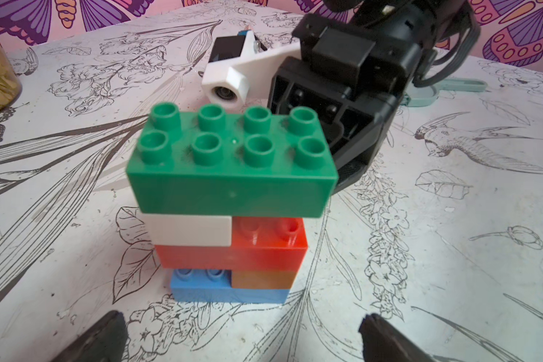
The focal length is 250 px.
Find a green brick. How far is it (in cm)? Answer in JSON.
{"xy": [213, 162], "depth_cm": 7.4}
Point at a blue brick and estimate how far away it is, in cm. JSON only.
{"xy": [196, 285], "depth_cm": 12.5}
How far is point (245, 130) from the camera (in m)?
0.08
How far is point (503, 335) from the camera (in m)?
0.14
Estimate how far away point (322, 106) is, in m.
0.14
